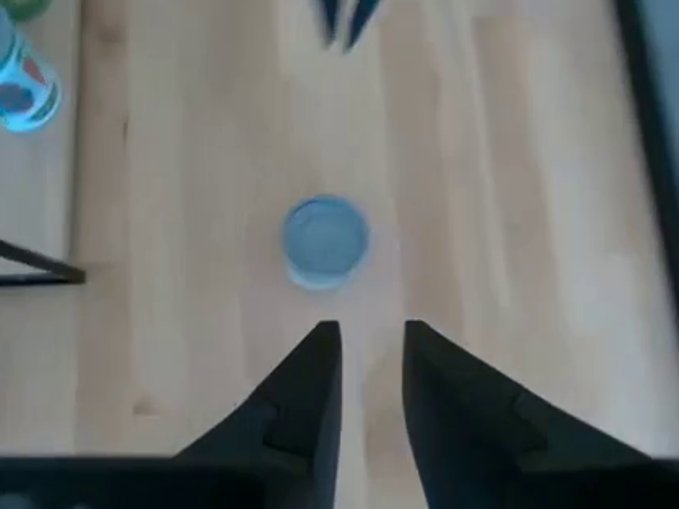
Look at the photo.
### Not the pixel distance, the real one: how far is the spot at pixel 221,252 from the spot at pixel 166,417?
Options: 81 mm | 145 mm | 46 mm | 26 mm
145 mm

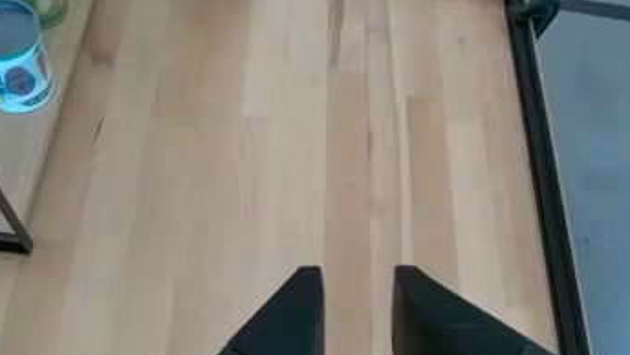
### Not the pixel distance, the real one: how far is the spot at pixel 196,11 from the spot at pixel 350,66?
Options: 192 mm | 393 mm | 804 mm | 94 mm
192 mm

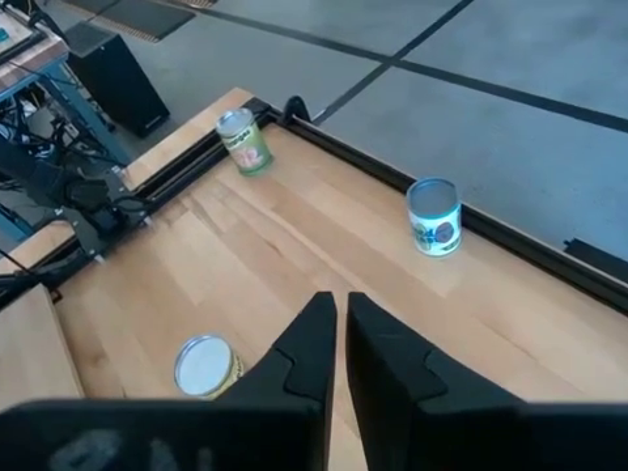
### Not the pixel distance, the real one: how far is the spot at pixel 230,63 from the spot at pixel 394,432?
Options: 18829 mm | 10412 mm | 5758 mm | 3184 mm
3184 mm

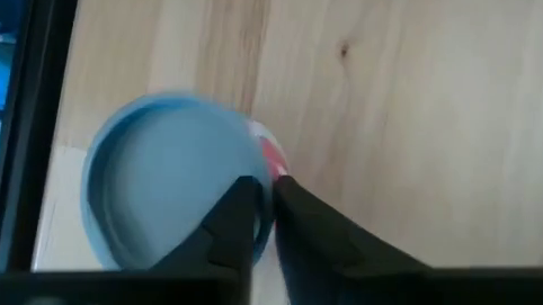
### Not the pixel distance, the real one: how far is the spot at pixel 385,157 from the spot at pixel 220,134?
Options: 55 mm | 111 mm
55 mm

